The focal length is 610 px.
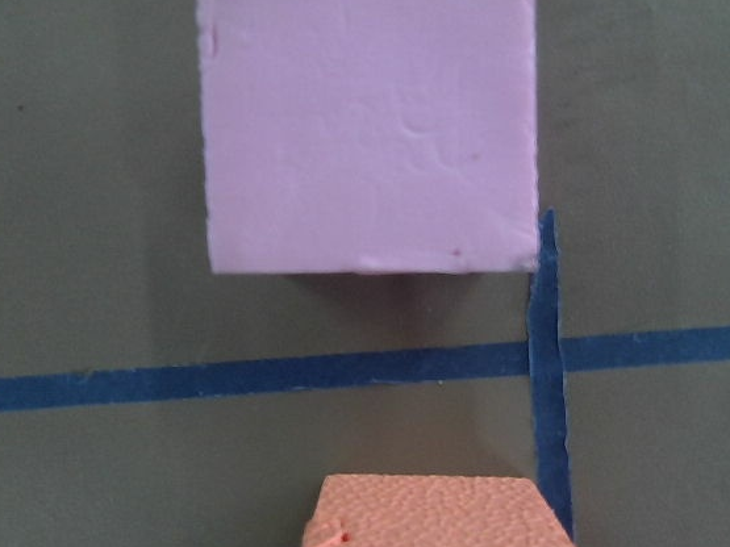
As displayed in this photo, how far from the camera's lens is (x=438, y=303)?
0.173 m

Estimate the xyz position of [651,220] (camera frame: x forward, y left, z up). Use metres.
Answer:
(0.172, -0.081, 0.015)

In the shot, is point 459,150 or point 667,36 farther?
point 667,36

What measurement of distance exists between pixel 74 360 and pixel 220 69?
0.343ft

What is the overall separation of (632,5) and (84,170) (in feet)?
0.525

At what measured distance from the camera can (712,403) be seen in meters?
0.172

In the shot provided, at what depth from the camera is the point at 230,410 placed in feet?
0.577

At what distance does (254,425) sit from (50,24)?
0.414 feet

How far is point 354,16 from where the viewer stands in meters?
0.114

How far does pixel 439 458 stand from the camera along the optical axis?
0.573ft

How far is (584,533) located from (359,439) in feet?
0.233

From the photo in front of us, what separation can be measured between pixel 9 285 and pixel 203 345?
0.057 metres

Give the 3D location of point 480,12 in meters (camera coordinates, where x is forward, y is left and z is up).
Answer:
(0.114, -0.021, 0.048)

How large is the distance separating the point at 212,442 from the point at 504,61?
12.8cm

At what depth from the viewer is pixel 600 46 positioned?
17.1cm

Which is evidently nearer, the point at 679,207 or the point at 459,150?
the point at 459,150

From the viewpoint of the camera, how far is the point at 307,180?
0.381 ft

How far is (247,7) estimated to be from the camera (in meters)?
0.115

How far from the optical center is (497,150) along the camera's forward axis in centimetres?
11.5

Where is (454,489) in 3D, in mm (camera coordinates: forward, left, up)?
(159, -24, -57)

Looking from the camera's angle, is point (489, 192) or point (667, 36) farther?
point (667, 36)
